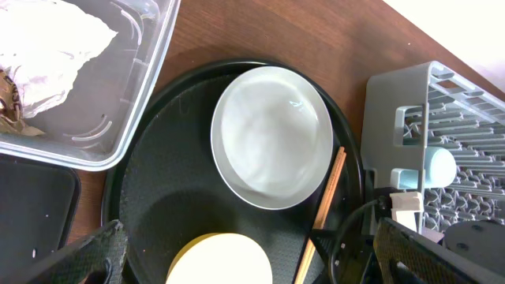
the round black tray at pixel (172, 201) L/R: left
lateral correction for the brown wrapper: left
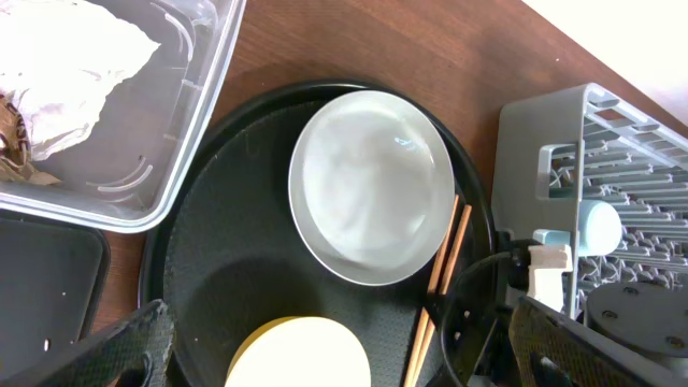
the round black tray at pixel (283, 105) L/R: left
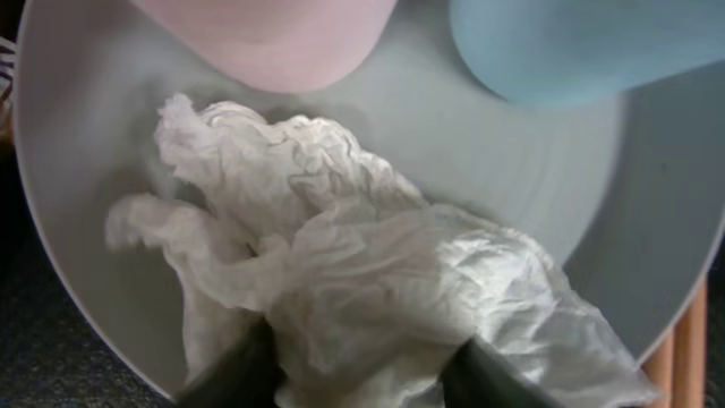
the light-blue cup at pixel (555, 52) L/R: right
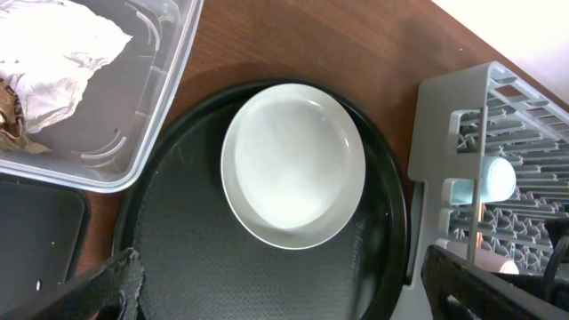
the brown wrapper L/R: left
